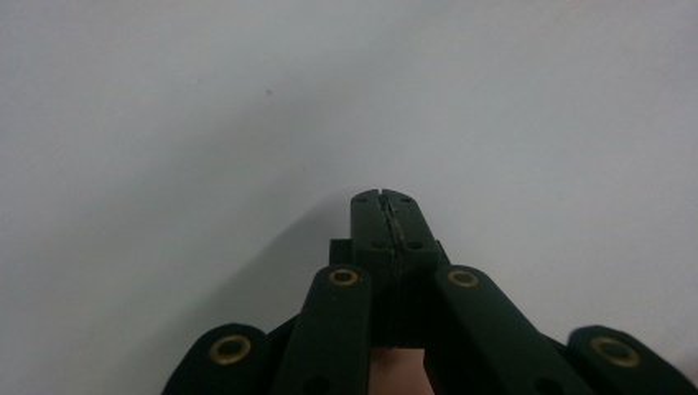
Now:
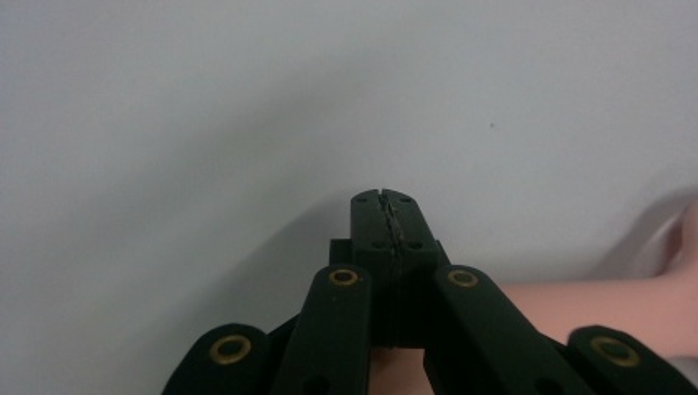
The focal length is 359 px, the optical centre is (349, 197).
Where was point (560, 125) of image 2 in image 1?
hidden
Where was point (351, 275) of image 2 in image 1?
on the gripper
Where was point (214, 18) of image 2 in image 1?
[103, 205]
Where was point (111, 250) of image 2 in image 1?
out of view
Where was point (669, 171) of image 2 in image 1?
hidden
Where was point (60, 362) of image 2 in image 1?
out of view
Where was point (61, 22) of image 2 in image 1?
out of view
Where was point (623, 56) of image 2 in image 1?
[579, 225]
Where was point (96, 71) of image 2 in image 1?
out of view
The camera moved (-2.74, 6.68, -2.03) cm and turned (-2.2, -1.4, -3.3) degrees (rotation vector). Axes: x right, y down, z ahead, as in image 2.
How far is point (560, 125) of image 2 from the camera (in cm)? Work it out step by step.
Same point in image 1: hidden, so can't triangulate
Depth: about 13.5 cm
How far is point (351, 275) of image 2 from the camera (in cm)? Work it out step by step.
Same point in image 1: it moves with the camera, so can't triangulate
Depth: about 7.5 cm
